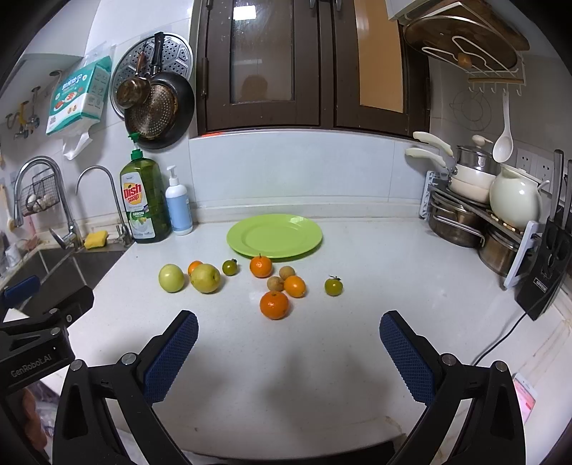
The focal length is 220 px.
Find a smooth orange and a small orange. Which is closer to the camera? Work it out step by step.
Smooth orange: pixel (261, 265), depth ≈ 38.2 cm
Small orange: pixel (275, 302), depth ≈ 29.7 cm
Compare the depths: 29.7 < 38.2
Closer: small orange
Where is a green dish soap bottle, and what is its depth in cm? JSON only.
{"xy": [142, 181], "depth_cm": 43.3}
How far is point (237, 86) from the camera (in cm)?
51.6
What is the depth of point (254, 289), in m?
0.369
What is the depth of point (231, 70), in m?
0.484
